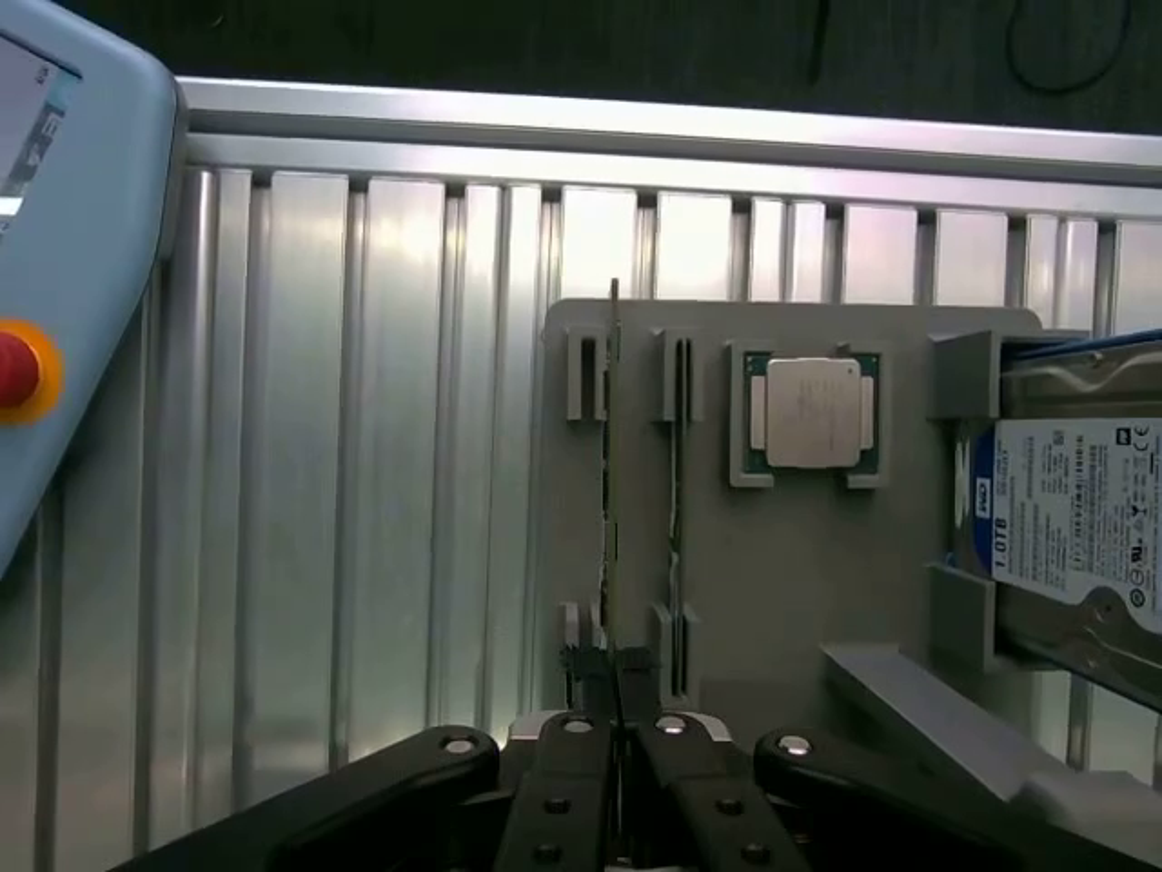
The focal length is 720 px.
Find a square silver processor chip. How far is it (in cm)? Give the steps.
Position in the image: (812, 391)
Endpoints: (813, 358), (813, 467)
Apparent size = 467 - 358 = 109 px
Real size ≈ 4.3 cm
Distance = focal length × real size / apparent size = 720 × 4.3 / 109 = 28.4 cm
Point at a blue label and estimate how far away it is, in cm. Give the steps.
Position in the image: (983, 482)
Endpoints: (982, 435), (982, 562)
Apparent size = 562 - 435 = 127 px
Real size ≈ 4.8 cm
Distance = focal length × real size / apparent size = 720 × 4.8 / 127 = 27.2 cm
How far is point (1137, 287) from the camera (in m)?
0.31
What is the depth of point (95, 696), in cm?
29.2
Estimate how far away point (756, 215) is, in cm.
30.0
